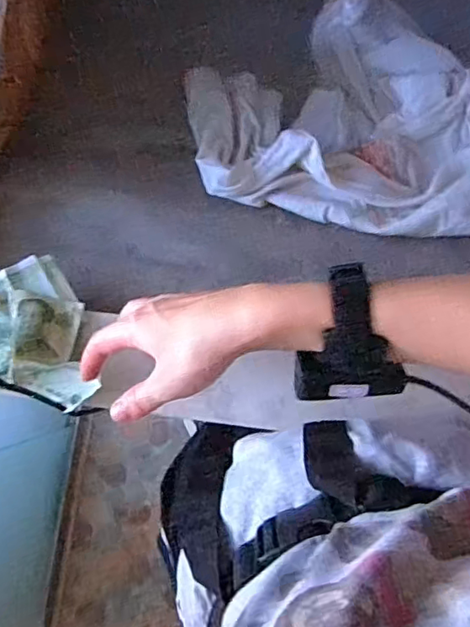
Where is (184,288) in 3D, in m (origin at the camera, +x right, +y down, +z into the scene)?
(-0.047, -0.026, 0.524)

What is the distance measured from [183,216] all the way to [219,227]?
39mm

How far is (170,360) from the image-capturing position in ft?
1.107

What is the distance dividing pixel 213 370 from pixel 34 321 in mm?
200

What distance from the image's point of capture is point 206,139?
1.951 feet

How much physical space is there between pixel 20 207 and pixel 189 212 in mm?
165

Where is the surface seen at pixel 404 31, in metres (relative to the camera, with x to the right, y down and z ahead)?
(0.196, -0.325, 0.608)

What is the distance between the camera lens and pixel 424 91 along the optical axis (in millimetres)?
596

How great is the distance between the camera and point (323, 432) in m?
0.409

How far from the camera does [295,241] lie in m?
0.548

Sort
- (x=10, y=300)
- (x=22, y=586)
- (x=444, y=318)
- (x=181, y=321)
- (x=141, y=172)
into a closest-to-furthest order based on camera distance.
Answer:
1. (x=444, y=318)
2. (x=181, y=321)
3. (x=10, y=300)
4. (x=141, y=172)
5. (x=22, y=586)

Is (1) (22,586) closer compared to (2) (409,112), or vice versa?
(2) (409,112)

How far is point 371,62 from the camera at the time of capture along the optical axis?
615 millimetres

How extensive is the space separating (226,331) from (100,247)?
0.256 meters

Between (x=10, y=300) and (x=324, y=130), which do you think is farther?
(x=324, y=130)

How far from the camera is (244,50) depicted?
634mm

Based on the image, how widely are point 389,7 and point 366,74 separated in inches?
3.30

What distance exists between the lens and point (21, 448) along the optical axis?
108.6 centimetres

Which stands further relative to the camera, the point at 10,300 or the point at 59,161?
the point at 59,161

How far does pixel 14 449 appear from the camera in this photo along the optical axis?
1.058 metres

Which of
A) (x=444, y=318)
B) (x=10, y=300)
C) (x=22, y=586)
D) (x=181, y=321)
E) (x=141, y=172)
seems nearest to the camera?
(x=444, y=318)

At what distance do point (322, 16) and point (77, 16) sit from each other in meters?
0.285

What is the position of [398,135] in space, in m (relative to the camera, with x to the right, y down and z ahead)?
(0.183, -0.199, 0.598)
